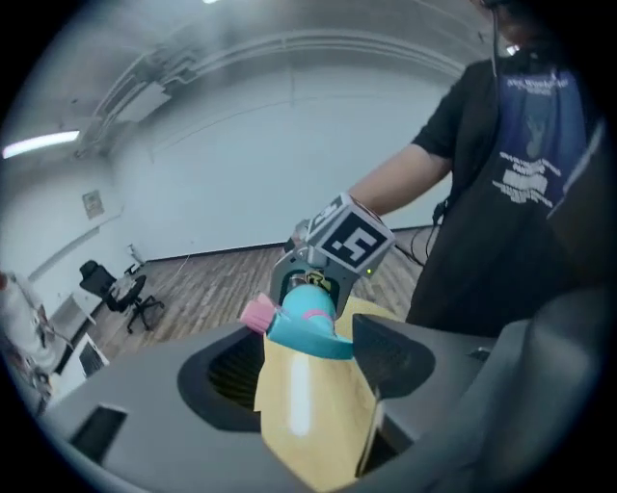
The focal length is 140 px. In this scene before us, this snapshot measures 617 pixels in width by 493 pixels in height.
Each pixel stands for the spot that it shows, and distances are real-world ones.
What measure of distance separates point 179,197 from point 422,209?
4.809 metres

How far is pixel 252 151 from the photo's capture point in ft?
6.564

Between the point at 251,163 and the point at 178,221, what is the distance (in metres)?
2.062

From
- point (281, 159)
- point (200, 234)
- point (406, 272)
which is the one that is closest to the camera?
point (406, 272)

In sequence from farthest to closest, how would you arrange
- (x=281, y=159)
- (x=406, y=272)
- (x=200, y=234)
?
(x=200, y=234)
(x=281, y=159)
(x=406, y=272)

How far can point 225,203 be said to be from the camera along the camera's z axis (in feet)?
7.770

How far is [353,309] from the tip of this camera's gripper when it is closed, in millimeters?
487

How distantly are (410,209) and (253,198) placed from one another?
2.903m

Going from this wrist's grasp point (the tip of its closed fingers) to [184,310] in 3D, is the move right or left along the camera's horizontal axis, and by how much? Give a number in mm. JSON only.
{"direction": "left", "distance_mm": 1742}

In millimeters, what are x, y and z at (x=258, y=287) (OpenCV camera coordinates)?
(-717, 598, 1876)

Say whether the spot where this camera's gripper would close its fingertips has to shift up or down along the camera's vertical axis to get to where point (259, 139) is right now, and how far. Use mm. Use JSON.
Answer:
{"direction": "up", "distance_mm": 1700}

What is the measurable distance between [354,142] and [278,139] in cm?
120.1

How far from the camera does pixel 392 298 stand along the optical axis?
54.87 inches

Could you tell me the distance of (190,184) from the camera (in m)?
2.134

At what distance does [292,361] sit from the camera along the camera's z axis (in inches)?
15.27

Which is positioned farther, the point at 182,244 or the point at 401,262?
the point at 182,244

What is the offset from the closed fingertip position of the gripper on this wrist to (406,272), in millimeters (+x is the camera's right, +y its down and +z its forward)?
(1229, 328, 1570)

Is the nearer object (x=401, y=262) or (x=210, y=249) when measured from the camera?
(x=401, y=262)

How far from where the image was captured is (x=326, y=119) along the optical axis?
1.826 meters

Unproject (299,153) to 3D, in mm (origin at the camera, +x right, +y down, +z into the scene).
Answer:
(-189, -1424, 2066)

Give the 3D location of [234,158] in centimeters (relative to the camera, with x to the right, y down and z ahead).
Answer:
(-125.7, -140.8, 202.4)

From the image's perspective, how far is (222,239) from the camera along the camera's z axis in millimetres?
2693

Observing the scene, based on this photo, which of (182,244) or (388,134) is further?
(182,244)

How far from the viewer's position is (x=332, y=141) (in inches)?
78.29

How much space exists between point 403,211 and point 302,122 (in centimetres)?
232.5

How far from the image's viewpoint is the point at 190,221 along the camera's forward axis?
2.473 m

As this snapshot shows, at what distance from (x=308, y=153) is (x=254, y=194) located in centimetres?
113.2
